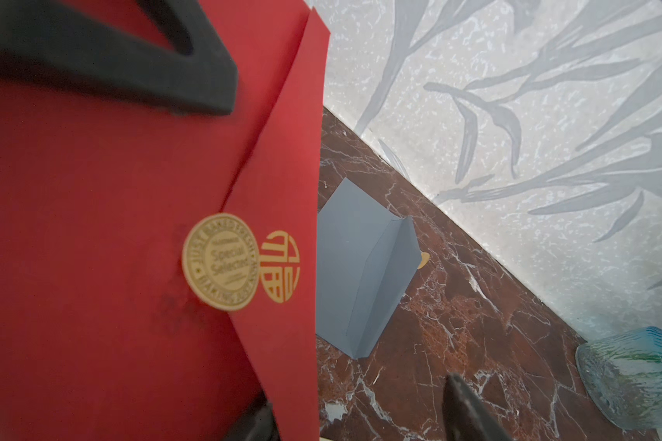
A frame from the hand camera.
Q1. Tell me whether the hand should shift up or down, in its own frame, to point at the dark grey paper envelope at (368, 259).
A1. down

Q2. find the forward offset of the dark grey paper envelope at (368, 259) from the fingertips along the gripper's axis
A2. 229 millimetres

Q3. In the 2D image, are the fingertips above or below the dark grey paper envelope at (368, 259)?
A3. below

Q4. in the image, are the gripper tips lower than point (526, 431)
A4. no

